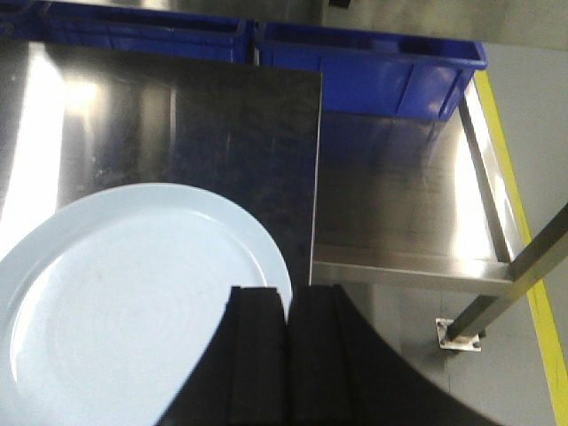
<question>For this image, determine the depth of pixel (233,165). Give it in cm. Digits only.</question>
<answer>36.5</answer>
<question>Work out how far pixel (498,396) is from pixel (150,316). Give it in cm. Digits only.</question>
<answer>99.2</answer>
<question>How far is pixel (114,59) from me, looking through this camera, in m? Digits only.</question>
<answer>0.446</answer>
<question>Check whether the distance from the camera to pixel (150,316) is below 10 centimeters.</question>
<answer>No.</answer>
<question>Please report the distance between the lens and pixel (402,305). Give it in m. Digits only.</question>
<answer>1.143</answer>
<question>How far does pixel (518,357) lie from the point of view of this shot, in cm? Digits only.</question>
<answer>107.4</answer>
